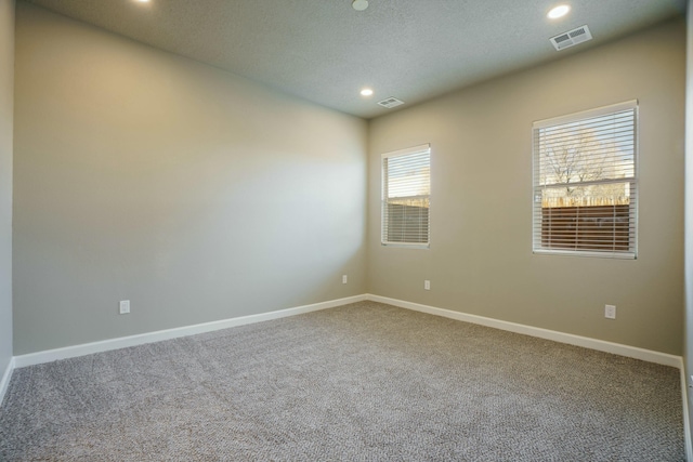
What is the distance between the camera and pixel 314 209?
4.69m

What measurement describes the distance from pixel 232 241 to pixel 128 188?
114cm

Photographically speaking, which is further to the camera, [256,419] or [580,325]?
[580,325]

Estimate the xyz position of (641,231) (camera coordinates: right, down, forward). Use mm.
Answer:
(2517, 0, 2943)

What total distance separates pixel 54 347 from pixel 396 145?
4384 mm

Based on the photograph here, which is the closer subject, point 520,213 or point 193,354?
point 193,354

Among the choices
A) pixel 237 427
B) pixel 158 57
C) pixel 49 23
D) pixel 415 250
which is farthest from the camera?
pixel 415 250

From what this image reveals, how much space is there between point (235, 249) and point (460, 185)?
2.80m

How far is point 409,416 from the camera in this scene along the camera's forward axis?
205 cm

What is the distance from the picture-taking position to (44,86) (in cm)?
280

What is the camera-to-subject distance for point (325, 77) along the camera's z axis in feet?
12.8

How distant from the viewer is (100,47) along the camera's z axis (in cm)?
304

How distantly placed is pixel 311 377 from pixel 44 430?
5.10 ft

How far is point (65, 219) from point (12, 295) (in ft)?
2.24

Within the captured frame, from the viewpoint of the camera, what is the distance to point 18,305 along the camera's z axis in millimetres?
2707

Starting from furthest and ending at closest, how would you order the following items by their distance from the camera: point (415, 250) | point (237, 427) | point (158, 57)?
point (415, 250)
point (158, 57)
point (237, 427)

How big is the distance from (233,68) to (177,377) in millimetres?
3103

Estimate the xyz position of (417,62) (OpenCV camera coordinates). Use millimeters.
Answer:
(725, -1727, 3527)

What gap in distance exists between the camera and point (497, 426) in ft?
6.39

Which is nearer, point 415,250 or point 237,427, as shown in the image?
point 237,427

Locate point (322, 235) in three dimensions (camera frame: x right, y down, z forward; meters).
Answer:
(-0.34, 0.06, 4.79)

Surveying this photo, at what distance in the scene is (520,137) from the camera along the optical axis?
3.71 metres

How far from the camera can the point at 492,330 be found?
12.5 feet
